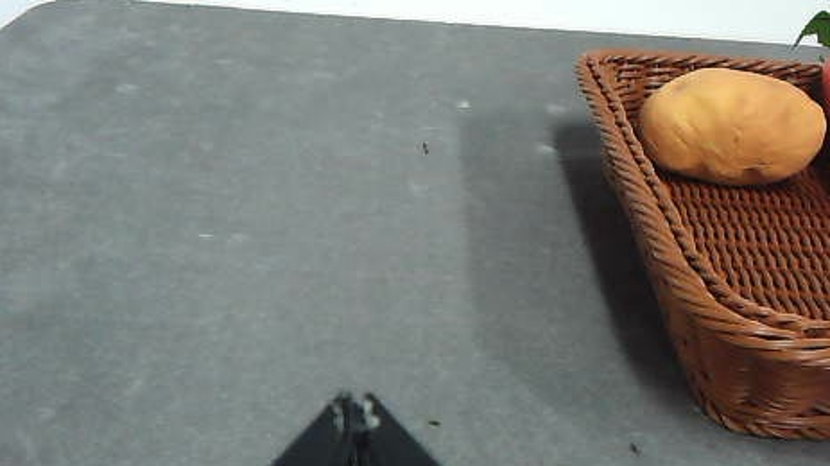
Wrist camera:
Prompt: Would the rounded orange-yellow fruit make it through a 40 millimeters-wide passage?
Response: No

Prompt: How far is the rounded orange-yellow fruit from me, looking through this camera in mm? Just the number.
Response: 426

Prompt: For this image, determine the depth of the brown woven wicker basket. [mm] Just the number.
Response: 254

